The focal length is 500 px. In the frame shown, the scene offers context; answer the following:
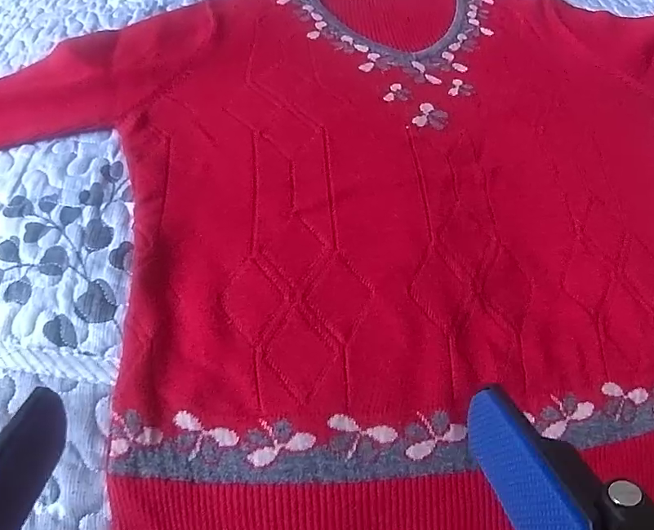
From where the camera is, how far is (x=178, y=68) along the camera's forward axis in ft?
1.262

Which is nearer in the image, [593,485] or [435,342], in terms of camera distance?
[593,485]

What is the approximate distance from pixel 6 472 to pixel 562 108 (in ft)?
1.394

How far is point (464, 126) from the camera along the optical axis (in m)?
0.358

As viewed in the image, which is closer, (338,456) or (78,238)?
(338,456)

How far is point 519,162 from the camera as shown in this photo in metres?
0.339

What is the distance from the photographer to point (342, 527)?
21.3 cm

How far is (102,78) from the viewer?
14.67 inches

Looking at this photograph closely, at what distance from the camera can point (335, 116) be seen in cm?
35.6

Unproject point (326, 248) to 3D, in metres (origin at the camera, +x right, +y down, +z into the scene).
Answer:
(0.000, -0.010, 0.294)

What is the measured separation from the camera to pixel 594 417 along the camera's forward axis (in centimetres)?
24.1

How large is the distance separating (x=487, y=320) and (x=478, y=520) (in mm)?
111

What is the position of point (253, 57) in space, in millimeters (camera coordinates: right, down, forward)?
(-60, -177, 398)

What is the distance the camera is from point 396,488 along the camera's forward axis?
0.224 meters

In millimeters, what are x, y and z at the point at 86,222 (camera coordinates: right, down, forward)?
(-158, -28, 302)

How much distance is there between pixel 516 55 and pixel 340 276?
286 mm

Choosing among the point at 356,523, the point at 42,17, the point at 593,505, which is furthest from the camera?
the point at 42,17

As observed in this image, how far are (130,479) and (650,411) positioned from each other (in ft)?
0.939

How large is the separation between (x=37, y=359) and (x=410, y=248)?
0.227m

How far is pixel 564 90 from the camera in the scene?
1.249ft

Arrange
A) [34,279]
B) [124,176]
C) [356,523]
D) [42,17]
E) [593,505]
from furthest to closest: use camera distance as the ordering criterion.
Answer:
[42,17], [124,176], [34,279], [356,523], [593,505]

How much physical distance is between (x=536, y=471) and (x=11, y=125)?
1.400 feet
